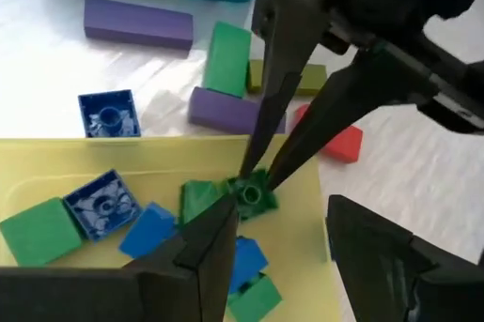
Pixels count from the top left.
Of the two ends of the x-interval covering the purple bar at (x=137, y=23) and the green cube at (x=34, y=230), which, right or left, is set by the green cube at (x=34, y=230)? left
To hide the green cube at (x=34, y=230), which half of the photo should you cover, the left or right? left
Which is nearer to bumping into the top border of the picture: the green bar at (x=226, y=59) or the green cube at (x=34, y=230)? the green bar
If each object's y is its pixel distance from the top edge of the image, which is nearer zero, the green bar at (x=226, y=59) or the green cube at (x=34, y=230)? the green bar
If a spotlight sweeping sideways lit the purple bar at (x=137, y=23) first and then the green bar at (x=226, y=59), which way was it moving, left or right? right
